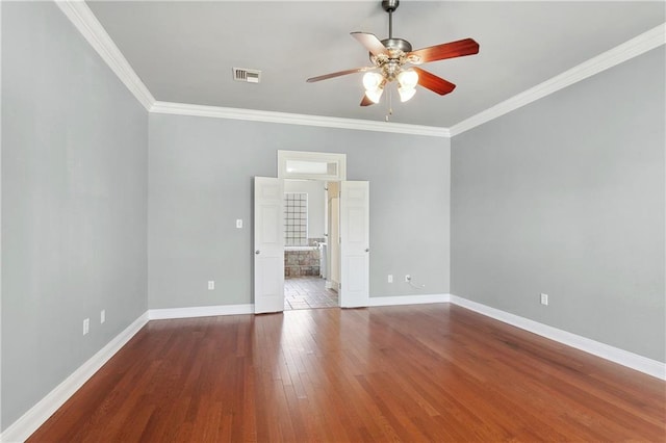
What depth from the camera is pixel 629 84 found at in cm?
312

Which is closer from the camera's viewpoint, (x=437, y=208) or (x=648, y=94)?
(x=648, y=94)

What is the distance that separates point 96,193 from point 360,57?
2702mm

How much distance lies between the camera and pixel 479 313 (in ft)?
16.2

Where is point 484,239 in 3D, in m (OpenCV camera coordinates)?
(2.19, 0.26, 4.94)

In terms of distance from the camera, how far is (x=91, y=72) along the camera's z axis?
287 centimetres

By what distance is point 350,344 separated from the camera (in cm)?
362

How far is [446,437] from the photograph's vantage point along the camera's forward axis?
2.05 meters

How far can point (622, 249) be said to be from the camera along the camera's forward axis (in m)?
3.16

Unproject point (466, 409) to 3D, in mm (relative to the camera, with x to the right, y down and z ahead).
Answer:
(928, 1303, 2365)

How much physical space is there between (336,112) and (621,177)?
336cm

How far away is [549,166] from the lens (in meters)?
3.90

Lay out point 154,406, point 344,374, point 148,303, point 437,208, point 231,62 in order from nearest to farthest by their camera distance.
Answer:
point 154,406 → point 344,374 → point 231,62 → point 148,303 → point 437,208

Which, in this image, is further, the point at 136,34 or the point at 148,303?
the point at 148,303

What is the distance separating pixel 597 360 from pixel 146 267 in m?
5.17

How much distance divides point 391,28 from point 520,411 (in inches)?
117

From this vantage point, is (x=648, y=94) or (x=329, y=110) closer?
(x=648, y=94)

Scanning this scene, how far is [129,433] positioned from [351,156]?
4.30 m

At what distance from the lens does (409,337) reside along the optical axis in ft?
12.7

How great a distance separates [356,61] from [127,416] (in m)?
3.47

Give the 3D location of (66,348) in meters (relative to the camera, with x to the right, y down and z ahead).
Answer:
(-1.92, 0.92, 2.46)

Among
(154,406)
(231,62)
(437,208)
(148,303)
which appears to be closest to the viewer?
(154,406)

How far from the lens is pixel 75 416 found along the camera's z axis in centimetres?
224
